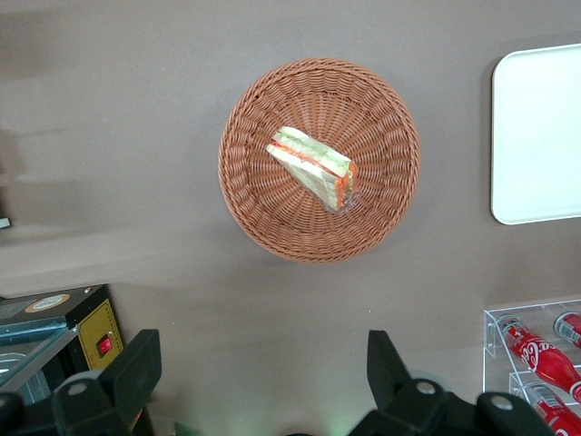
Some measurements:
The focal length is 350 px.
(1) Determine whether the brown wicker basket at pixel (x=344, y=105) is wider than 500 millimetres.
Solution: no
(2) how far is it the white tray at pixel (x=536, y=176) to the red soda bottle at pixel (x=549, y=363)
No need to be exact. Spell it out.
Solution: two hundred eighty-five millimetres
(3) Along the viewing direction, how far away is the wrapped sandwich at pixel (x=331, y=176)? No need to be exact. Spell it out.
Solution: four hundred thirty-six millimetres
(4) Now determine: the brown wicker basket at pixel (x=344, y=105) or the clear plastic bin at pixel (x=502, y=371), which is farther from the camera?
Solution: the clear plastic bin
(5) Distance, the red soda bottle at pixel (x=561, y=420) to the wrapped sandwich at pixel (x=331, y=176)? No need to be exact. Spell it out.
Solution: four hundred eighty-five millimetres
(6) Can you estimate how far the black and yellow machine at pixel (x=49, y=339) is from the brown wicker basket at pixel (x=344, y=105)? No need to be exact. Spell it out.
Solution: five hundred thirty millimetres
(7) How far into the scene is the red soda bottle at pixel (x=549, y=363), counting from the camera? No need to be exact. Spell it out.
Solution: four hundred ninety-six millimetres
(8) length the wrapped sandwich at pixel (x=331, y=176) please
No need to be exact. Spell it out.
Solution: one hundred fifty-six millimetres
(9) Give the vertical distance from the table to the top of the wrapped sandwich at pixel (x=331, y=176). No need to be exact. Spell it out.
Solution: one hundred thirty-seven millimetres
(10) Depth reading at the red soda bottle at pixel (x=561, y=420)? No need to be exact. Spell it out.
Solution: five hundred seven millimetres
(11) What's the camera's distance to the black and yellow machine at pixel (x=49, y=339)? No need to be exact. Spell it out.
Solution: four hundred seventy-three millimetres
